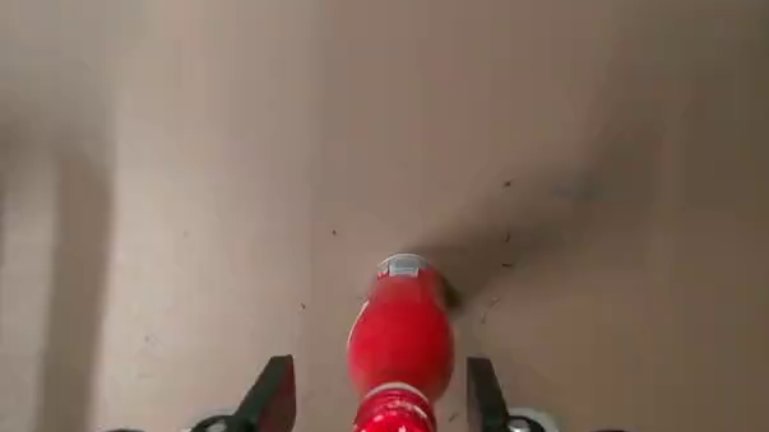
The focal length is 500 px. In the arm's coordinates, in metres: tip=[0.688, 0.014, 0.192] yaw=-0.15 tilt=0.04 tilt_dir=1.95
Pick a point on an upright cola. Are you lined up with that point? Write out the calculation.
Upright cola: pixel (398, 335)
Spot straight below the gripper: (395, 307)
Offset right in the picture ≈ 0.002 m
Offset up in the picture ≈ -0.007 m
Picture right, in the arm's axes = (cos(yaw), sin(yaw)) = (cos(-0.15), sin(-0.15)) = (0.989, -0.149)
Picture up, in the arm's axes = (-sin(yaw), cos(yaw)) = (0.149, 0.989)
Move = offset right · picture right + offset up · picture up = 0.002 · (0.989, -0.149) + (-0.007) · (0.149, 0.989) = (0.001, -0.007) m
Target = tip + move = (0.688, 0.014) + (0.001, -0.007) = (0.689, 0.007) m
Length of the move = √(0.001² + (-0.007)²) = 0.007 m
Lined up (within 0.02 m)? 0.007 < 0.02, so yes
